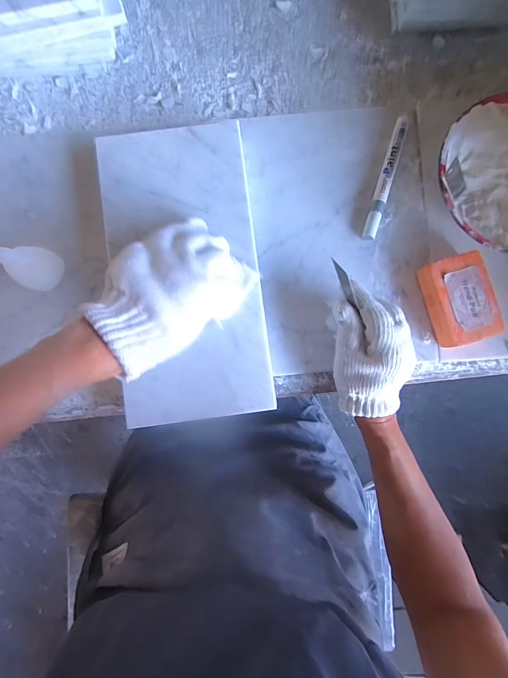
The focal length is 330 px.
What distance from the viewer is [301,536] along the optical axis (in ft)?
1.12

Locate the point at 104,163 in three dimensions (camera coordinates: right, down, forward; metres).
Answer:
(-0.155, -0.182, 0.344)

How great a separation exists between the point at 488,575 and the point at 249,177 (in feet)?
4.54

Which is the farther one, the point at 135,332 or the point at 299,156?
the point at 299,156

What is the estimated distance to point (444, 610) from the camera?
275 mm

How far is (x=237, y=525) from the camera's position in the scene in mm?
335

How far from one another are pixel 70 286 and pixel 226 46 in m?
0.35

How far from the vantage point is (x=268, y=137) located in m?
0.39

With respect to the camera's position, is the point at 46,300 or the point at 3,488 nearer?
the point at 46,300

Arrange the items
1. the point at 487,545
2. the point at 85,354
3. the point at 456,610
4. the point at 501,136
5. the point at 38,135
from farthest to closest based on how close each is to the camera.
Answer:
the point at 487,545 → the point at 38,135 → the point at 501,136 → the point at 456,610 → the point at 85,354

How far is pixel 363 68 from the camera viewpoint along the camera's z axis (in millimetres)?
405

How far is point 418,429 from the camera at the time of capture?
1163 millimetres

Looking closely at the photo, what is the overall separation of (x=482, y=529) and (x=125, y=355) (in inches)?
53.08

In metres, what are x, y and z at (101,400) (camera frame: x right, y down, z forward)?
(-0.179, 0.072, 0.387)

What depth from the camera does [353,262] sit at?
37.7 centimetres

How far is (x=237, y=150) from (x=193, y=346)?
0.21 metres

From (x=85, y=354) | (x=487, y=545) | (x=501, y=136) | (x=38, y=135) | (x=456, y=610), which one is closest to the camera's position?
(x=85, y=354)

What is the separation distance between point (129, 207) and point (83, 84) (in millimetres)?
200

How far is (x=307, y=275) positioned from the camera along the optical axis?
37.6cm

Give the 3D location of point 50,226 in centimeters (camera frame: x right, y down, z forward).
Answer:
(-23.9, -13.2, 38.9)

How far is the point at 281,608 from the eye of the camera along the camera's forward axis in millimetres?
212

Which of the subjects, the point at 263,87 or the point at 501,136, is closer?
the point at 501,136

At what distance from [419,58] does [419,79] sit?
28 millimetres
